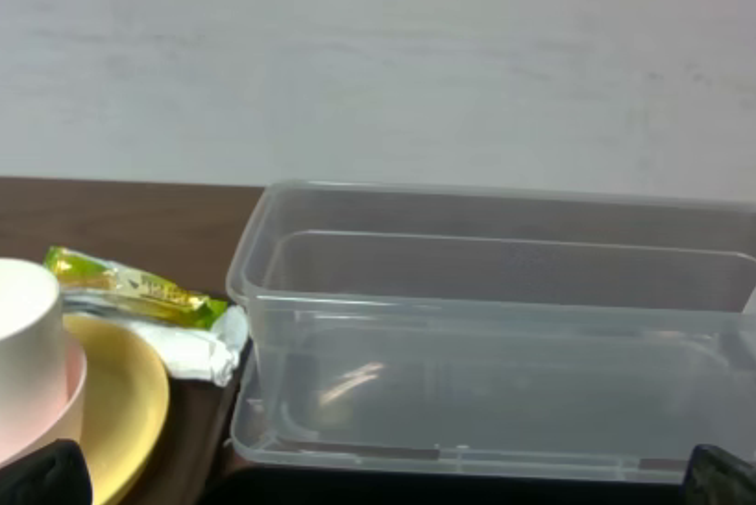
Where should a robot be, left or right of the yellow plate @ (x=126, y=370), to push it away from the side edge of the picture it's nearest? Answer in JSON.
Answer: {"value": "left"}
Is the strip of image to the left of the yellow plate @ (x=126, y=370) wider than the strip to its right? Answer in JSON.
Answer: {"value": "no"}
